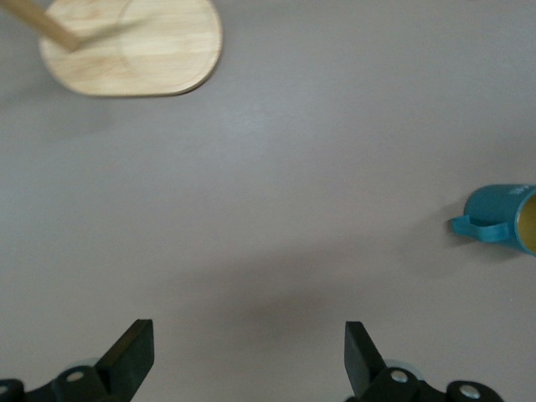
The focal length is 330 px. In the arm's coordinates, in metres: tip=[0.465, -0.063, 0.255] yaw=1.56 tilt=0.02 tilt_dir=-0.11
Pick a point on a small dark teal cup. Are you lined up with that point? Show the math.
Small dark teal cup: at (499, 213)
Where the gripper would land: (263, 230)
Offset right in the image ≈ 0.263 m
Offset up in the image ≈ 0.025 m
Image right, in the arm's axes = (cos(yaw), sin(yaw)) = (cos(1.56), sin(1.56)) = (0.011, 1.000)
Image up, in the arm's axes = (-sin(yaw), cos(yaw)) = (-1.000, 0.011)
Move = offset right × image right + offset up × image up = 0.263 × (0.011, 1.000) + 0.025 × (-1.000, 0.011) = (-0.022, 0.263) m
New position = tip + move = (0.465, -0.063) + (-0.022, 0.263) = (0.443, 0.200) m
Distance to move = √((-0.022)² + 0.263²) = 0.264 m
Lined up (within 0.02 m)? 0.264 ≥ 0.02, so no
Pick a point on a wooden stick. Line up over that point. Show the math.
Wooden stick: at (69, 41)
Where the gripper would land: (263, 230)
Offset right in the image ≈ -0.221 m
Offset up in the image ≈ 0.234 m
Image right, in the arm's axes = (cos(yaw), sin(yaw)) = (cos(1.56), sin(1.56)) = (0.011, 1.000)
Image up, in the arm's axes = (-sin(yaw), cos(yaw)) = (-1.000, 0.011)
Move = offset right × image right + offset up × image up = -0.221 × (0.011, 1.000) + 0.234 × (-1.000, 0.011) = (-0.236, -0.218) m
New position = tip + move = (0.465, -0.063) + (-0.236, -0.218) = (0.229, -0.281) m
Distance to move = √((-0.236)² + (-0.218)²) = 0.321 m
Lined up already (within 0.02 m)? 0.321 ≥ 0.02, so no
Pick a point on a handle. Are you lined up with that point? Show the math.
Handle: at (494, 234)
Where the gripper would land: (263, 230)
Offset right in the image ≈ 0.249 m
Offset up in the image ≈ 0.005 m
Image right, in the arm's axes = (cos(yaw), sin(yaw)) = (cos(1.56), sin(1.56)) = (0.011, 1.000)
Image up, in the arm's axes = (-sin(yaw), cos(yaw)) = (-1.000, 0.011)
Move = offset right × image right + offset up × image up = 0.249 × (0.011, 1.000) + 0.005 × (-1.000, 0.011) = (-0.002, 0.249) m
New position = tip + move = (0.465, -0.063) + (-0.002, 0.249) = (0.463, 0.186) m
Distance to move = √((-0.002)² + 0.249²) = 0.249 m
Lined up (within 0.02 m)? 0.249 ≥ 0.02, so no
